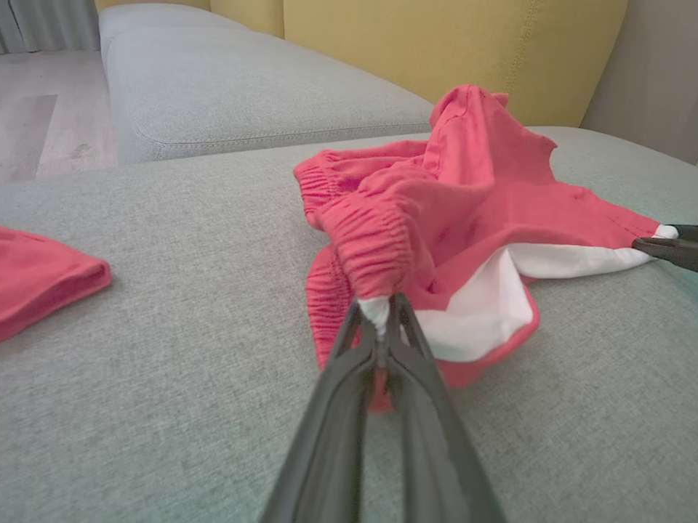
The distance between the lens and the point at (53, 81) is 1959 mm.
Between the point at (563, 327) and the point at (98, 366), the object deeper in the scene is the point at (563, 327).
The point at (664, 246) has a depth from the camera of 206 mm.
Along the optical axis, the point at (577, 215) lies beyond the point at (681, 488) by 130 mm.
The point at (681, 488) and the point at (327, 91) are 653 mm apart.
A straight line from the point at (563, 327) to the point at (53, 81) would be 2630 mm long.
